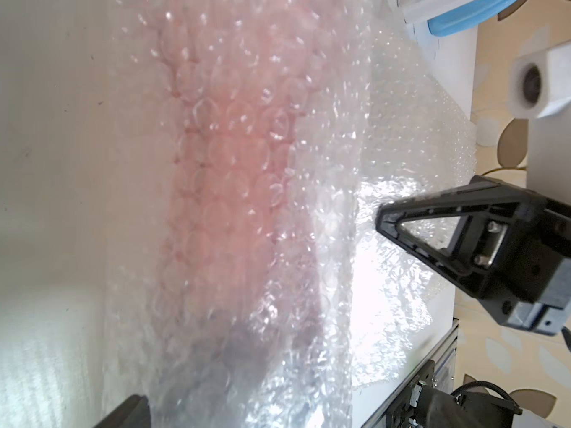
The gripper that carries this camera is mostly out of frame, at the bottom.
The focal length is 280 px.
Straight-line range from the fingertips to the bubble wrap seen at 420,133: 0.42 m.
